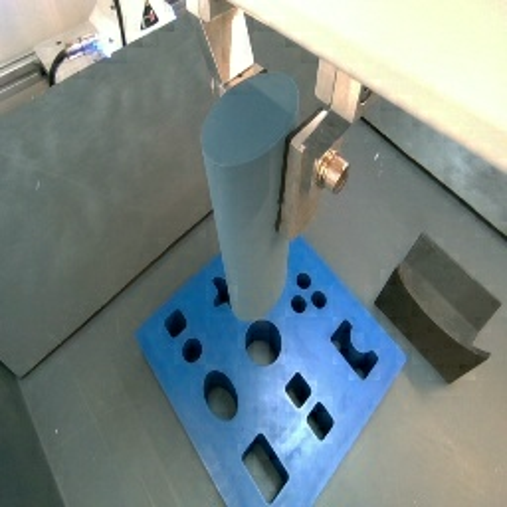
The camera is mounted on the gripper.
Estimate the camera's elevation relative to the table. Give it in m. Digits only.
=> 0.393
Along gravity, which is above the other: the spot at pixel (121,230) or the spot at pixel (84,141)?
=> spot at pixel (84,141)
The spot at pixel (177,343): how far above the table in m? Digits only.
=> 0.049
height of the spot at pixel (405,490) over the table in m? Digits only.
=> 0.000
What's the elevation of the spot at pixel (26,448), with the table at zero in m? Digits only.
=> 0.021
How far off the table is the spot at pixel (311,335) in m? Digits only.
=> 0.049
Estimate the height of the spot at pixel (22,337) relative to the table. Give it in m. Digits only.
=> 0.034
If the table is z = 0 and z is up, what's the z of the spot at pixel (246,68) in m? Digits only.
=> 0.310
